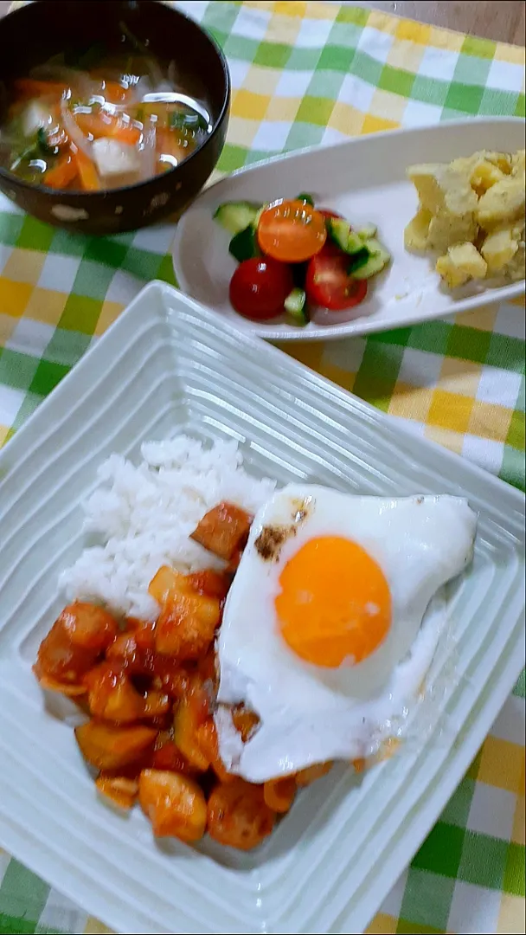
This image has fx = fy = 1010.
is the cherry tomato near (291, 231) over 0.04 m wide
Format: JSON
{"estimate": false}
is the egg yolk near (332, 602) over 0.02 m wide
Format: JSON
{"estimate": true}
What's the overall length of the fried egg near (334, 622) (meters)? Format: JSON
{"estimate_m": 0.108}
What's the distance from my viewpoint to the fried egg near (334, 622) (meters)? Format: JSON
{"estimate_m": 0.333}
